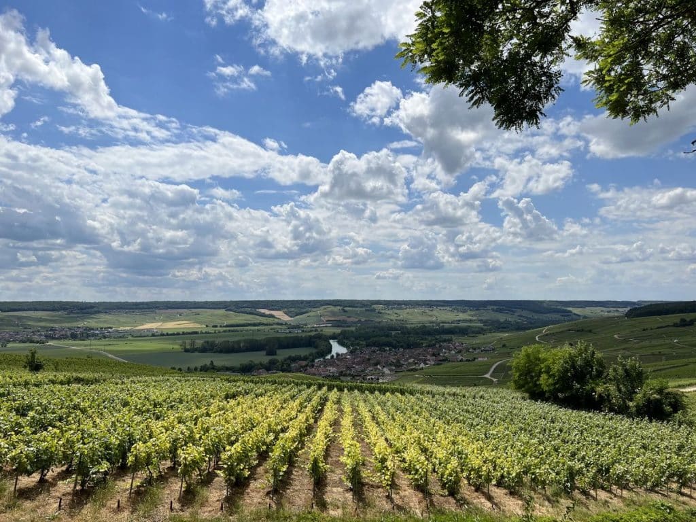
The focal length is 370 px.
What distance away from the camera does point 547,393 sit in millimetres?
61719

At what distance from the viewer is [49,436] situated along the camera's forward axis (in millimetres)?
13680

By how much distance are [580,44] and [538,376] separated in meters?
68.6

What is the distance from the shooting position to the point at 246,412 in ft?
91.5

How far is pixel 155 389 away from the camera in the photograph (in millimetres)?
40312

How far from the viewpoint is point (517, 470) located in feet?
56.7

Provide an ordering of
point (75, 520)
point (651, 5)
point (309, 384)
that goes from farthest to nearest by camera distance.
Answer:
point (309, 384)
point (75, 520)
point (651, 5)

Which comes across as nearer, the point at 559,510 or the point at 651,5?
the point at 651,5

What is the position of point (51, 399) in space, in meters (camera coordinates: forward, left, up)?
(26.52, 21.05, -9.89)

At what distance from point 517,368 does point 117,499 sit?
2743 inches

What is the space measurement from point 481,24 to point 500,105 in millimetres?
2122

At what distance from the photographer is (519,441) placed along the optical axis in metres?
24.9

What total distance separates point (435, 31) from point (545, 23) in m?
3.15

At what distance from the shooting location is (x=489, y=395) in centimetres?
6444

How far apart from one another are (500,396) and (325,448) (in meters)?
52.2

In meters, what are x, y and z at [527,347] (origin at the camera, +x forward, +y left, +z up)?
(70.50, -34.00, -16.39)

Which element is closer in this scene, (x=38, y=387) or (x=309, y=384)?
(x=38, y=387)

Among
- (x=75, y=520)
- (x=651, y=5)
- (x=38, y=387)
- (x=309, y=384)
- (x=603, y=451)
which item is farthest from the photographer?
(x=309, y=384)

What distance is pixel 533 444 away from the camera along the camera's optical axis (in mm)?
24062

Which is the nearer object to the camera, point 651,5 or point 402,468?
point 651,5

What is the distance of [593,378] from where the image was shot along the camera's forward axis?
189ft

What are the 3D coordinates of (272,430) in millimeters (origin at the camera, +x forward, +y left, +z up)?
(22562, 4587, -10264)

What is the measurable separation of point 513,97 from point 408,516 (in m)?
14.5
